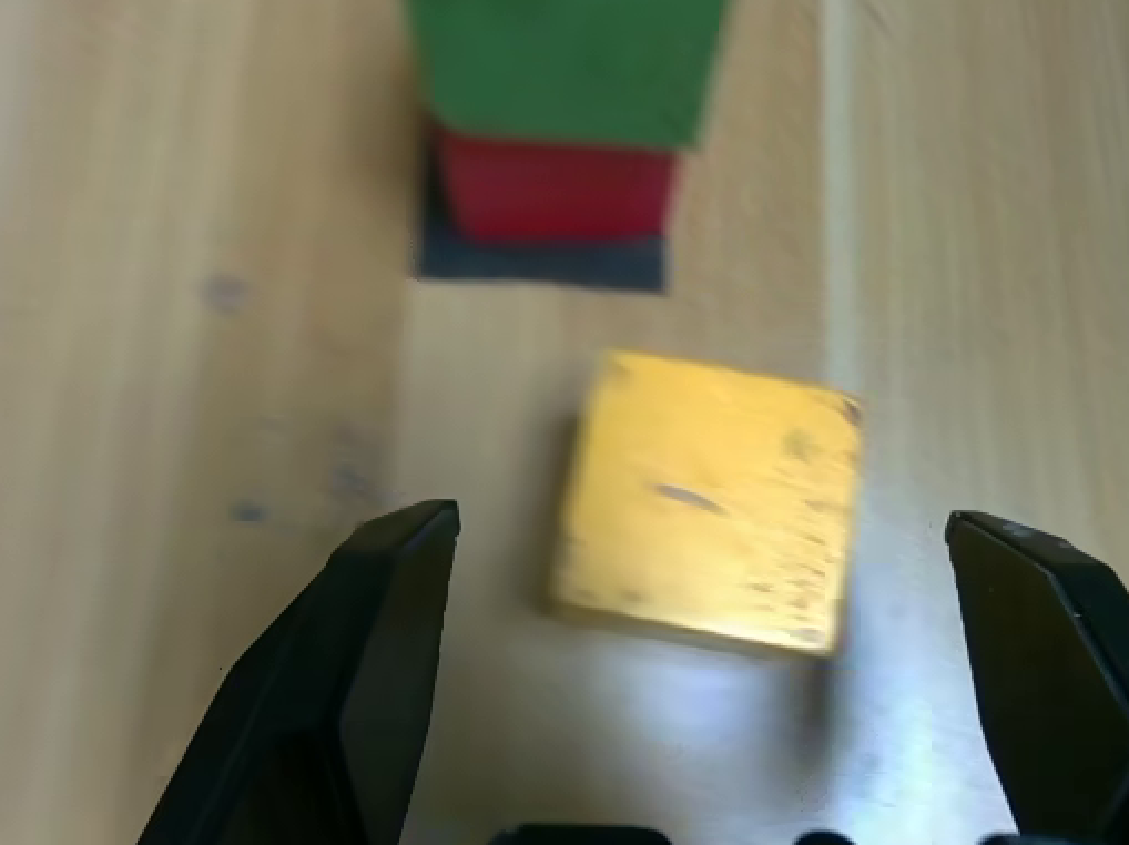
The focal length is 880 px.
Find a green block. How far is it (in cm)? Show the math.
Position in the image: (542, 49)
Opposite edges: (422, 55), (713, 55)
Size in the image = 713 - 422 = 291 px
Actual size ≈ 3.9 cm
Depth = focal length · actual size / size in the image = 880 · 3.9 / 291 = 11.8 cm
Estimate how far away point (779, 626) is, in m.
0.11
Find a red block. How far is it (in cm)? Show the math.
Position in the image: (517, 191)
Opposite edges: (445, 182), (666, 207)
Size in the image = √((666 - 445)² + (207 - 182)²) = 222 px
Actual size ≈ 3.8 cm
Depth = focal length · actual size / size in the image = 880 · 3.8 / 222 = 15.1 cm
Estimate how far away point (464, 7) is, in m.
0.11
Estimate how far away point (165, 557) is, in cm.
14.4
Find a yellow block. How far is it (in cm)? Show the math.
Position in the image: (708, 508)
Opposite edges: (571, 477), (851, 525)
Size in the image = √((851 - 571)² + (525 - 477)²) = 284 px
Actual size ≈ 3.7 cm
Depth = focal length · actual size / size in the image = 880 · 3.7 / 284 = 11.5 cm
